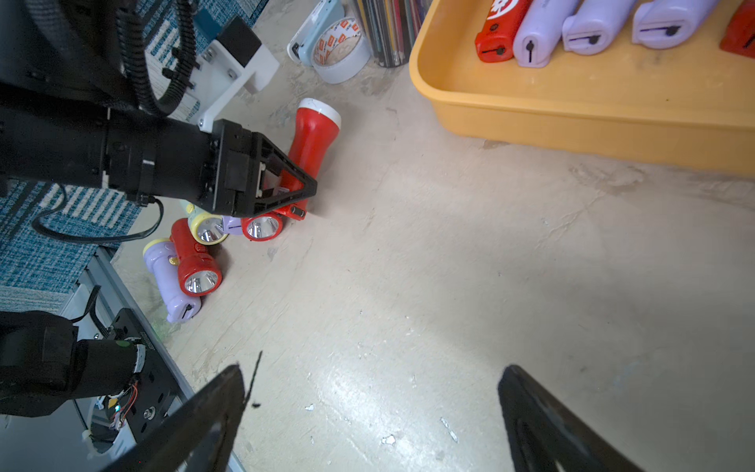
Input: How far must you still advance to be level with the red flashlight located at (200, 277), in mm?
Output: Approx. 214 mm.
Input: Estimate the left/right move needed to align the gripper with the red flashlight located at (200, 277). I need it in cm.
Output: Left: 22.2 cm.
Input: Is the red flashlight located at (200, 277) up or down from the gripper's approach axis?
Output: Down.
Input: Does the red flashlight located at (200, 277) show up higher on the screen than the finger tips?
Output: Yes.
